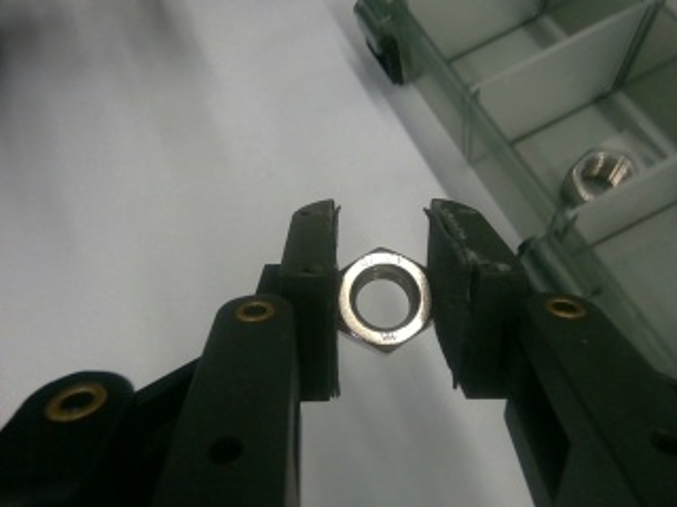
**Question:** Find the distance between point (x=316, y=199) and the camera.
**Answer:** Approximately 7.2 inches.

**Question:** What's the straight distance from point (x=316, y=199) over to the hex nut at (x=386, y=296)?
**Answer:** Approximately 1.9 inches.

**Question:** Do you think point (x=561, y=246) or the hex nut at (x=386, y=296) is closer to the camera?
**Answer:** Point (x=561, y=246).

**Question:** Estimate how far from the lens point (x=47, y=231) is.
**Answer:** Approximately 8.2 inches.

